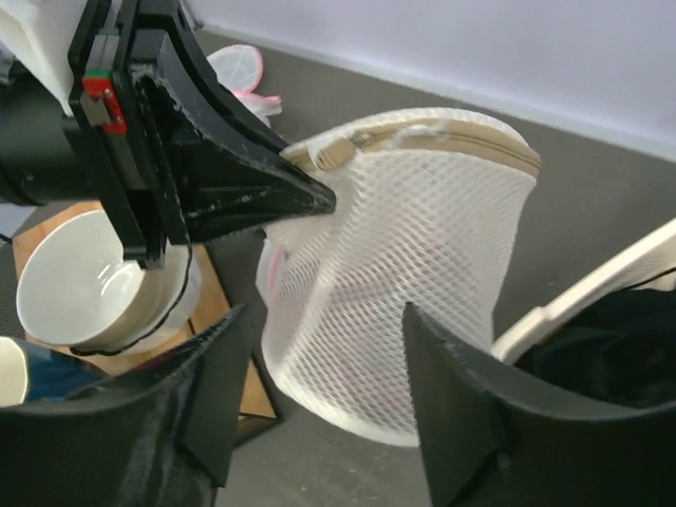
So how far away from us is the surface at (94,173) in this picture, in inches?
Somewhere near 6 inches.

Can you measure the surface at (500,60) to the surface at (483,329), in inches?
Roughly 20 inches.

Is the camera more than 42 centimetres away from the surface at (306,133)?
yes

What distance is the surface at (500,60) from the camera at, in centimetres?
About 58 centimetres.

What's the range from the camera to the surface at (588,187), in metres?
The surface at (588,187) sits about 0.53 metres away.

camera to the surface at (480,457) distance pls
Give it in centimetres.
Somewhere near 7 centimetres.

